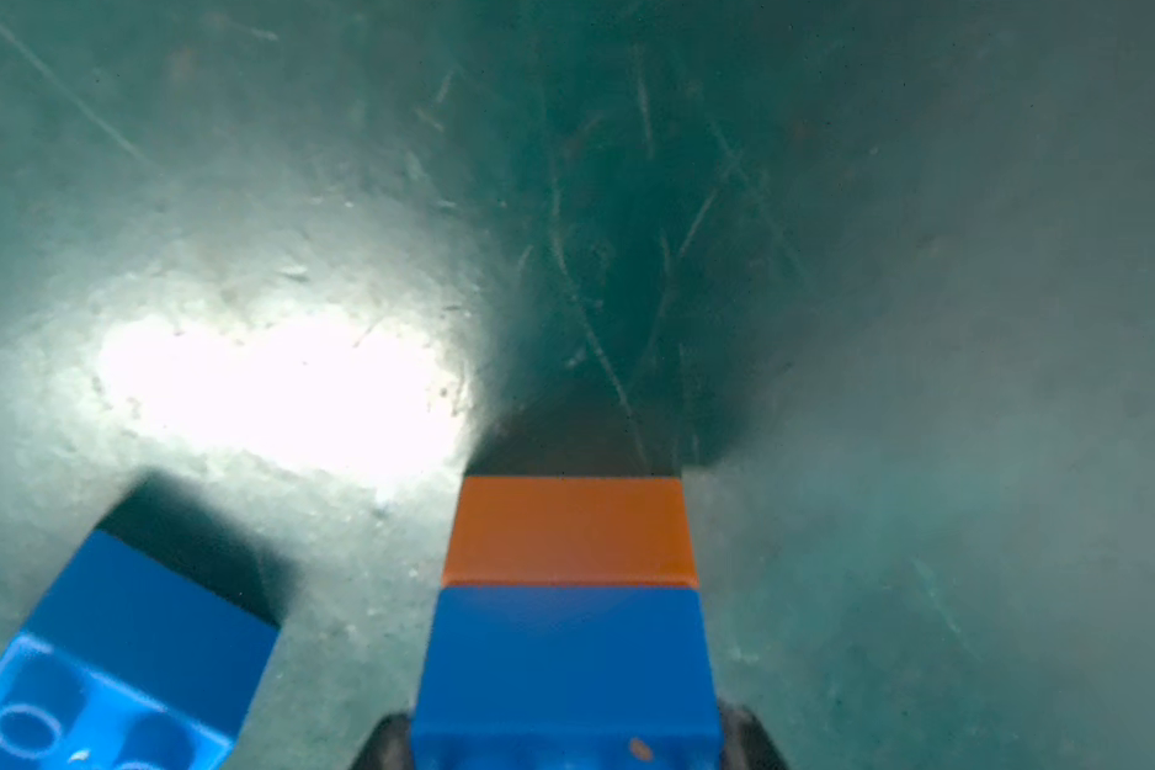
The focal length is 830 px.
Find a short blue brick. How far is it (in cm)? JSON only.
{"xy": [104, 720], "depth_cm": 11.5}
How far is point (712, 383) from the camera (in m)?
0.114
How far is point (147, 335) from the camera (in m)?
0.114
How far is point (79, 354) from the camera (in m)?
0.115
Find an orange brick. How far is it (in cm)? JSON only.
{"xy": [539, 530], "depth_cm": 11.2}
